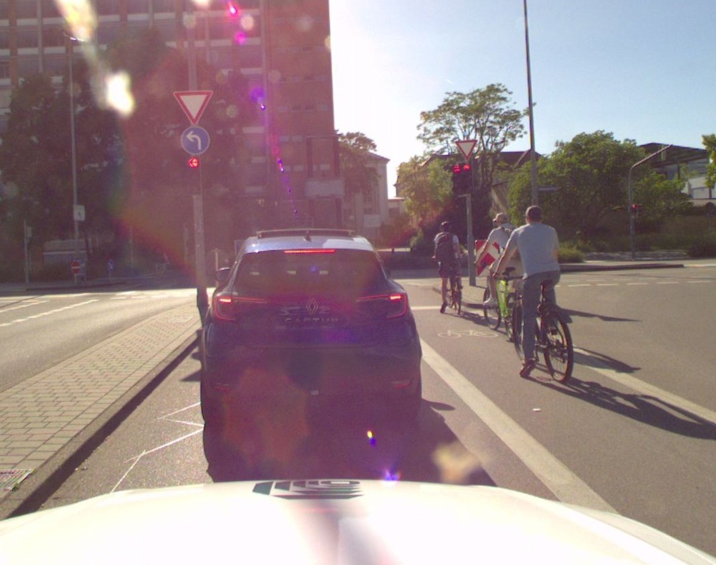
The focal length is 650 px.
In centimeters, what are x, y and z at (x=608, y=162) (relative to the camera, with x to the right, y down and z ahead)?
(1568, -770, 4308)

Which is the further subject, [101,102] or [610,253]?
[101,102]

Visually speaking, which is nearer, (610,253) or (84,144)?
(610,253)

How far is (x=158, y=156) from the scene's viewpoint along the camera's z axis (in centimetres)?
4840

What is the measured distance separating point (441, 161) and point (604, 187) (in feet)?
107

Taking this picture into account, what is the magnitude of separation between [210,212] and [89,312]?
1492 inches

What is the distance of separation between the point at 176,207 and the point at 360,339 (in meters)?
47.7

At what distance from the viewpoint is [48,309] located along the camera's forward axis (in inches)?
636

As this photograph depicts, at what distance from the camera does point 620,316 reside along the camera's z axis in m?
11.9

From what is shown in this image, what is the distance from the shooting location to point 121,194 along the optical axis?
4818 cm

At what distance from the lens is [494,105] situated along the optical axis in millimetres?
68856

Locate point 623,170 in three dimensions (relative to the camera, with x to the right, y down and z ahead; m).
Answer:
(16.36, -7.05, 42.41)

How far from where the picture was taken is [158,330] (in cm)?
1013

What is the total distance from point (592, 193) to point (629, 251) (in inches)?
315

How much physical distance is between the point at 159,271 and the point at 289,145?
3903 centimetres

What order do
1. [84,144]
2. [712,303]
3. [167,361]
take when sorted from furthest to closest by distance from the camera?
[84,144], [712,303], [167,361]

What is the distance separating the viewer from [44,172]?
47.1m

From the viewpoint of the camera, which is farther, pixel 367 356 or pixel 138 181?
pixel 138 181

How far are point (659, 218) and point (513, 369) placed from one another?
43.2 m

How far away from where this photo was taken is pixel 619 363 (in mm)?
7931

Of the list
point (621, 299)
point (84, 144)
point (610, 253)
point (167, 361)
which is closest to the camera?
point (167, 361)

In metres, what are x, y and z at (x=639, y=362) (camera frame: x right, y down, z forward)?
(3.17, 0.88, 7.97)

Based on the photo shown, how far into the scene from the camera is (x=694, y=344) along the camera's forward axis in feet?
30.4
